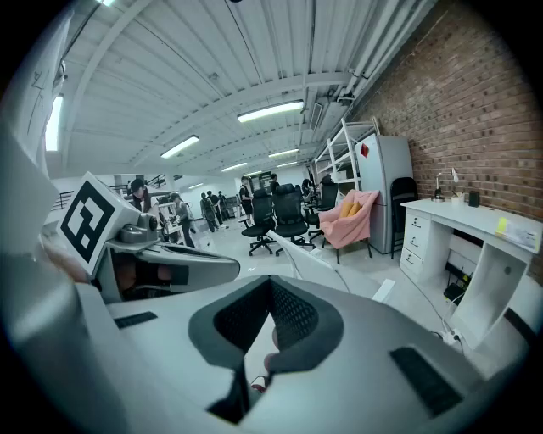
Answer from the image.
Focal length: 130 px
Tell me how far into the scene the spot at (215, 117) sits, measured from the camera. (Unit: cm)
Close to 229 centimeters.
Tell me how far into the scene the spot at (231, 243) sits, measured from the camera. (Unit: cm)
Close to 311 centimeters.
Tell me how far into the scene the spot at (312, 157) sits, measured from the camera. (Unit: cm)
Close to 475 centimeters.
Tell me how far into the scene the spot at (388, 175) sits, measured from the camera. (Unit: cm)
Close to 115 centimeters.
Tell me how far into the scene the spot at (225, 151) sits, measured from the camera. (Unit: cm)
Close to 399 centimeters.
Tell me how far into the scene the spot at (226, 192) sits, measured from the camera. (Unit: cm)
Close to 492 centimeters.
